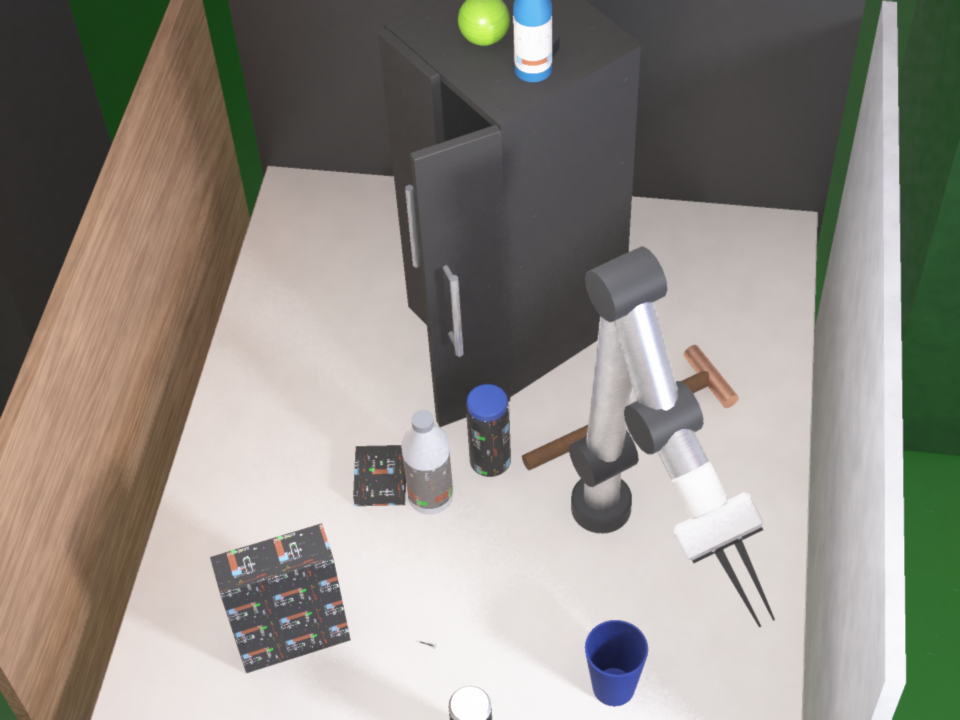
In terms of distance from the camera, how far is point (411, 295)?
248.2 cm

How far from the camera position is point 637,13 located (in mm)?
2348

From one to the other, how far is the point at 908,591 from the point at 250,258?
1.39m

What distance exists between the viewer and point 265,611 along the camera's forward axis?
6.688 feet

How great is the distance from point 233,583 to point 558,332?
0.66 metres

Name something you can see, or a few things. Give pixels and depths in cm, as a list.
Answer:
- cup (615, 657): 210.6 cm
- jar (488, 430): 222.3 cm

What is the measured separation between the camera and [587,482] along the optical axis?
217.0 centimetres

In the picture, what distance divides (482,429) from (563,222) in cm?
30.7

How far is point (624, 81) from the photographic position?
2072mm

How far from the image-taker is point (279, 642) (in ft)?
6.92

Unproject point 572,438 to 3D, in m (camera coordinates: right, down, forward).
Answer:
(0.134, 0.114, 2.328)

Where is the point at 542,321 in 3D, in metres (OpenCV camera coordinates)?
(0.091, -0.056, 2.326)

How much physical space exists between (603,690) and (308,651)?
402 mm

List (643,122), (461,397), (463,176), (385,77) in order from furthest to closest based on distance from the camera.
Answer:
1. (643,122)
2. (461,397)
3. (385,77)
4. (463,176)

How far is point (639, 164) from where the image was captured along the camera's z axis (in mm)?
2591

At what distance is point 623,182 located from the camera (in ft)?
7.30

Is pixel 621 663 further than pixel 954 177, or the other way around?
pixel 954 177

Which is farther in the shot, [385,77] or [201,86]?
[201,86]
